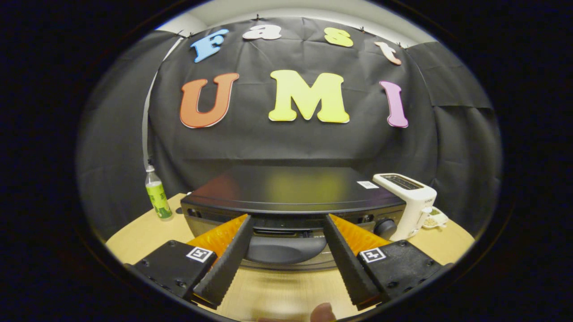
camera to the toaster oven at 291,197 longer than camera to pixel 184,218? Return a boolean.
false
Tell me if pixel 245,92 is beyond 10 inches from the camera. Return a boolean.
true
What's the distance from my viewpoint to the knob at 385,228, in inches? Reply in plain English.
5.7 inches.
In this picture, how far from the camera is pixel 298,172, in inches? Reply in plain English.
The depth is 13.0 inches.
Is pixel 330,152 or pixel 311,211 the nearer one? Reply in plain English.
Looks like pixel 311,211.
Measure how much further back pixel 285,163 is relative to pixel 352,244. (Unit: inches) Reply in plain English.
About 18.8 inches further away.
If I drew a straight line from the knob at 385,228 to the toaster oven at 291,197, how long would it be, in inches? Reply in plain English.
Just about 5.7 inches.
